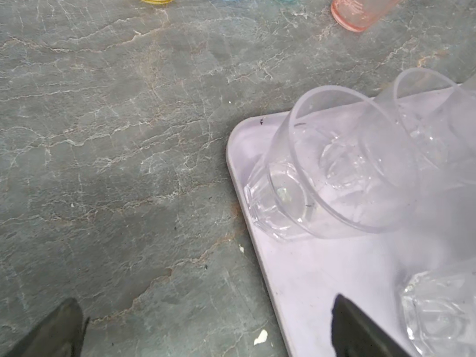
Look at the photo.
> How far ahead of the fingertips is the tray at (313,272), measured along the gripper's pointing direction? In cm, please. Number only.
9.9
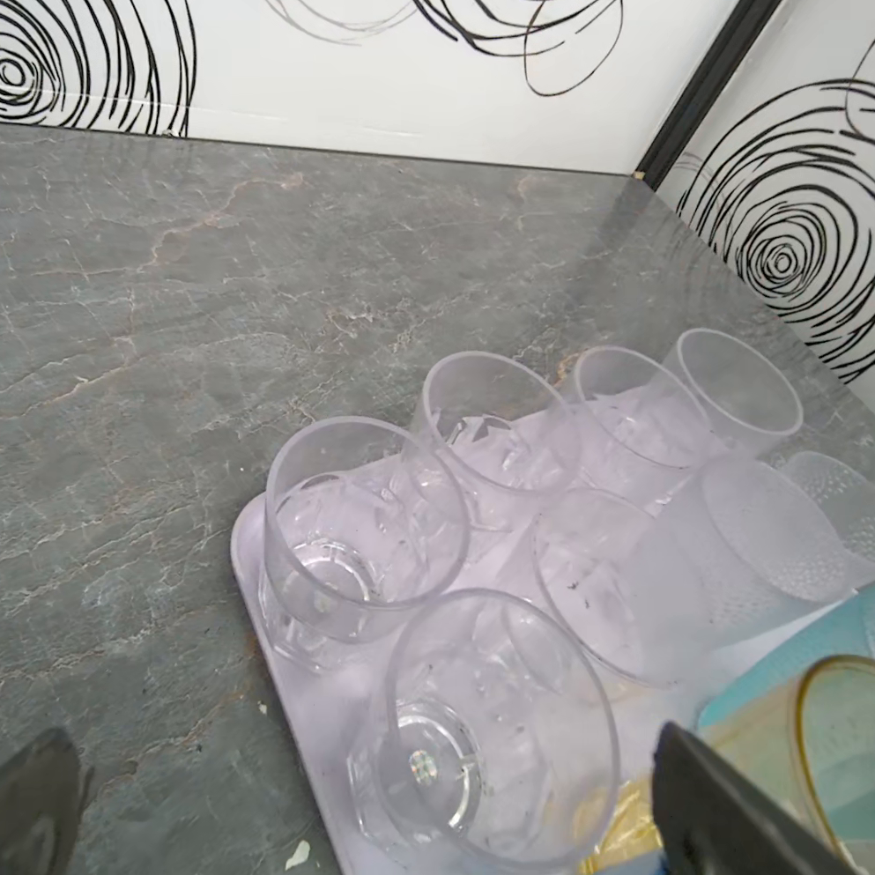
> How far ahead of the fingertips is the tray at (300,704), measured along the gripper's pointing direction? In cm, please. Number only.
12.4
